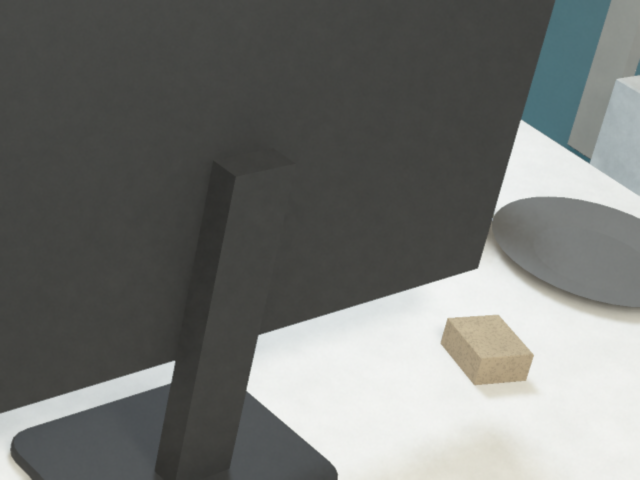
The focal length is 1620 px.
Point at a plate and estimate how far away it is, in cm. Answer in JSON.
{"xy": [574, 246], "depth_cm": 172.8}
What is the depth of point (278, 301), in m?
1.24
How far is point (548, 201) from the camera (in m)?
1.79
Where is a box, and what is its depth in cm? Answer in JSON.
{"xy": [486, 349], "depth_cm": 145.6}
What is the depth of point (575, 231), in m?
1.76
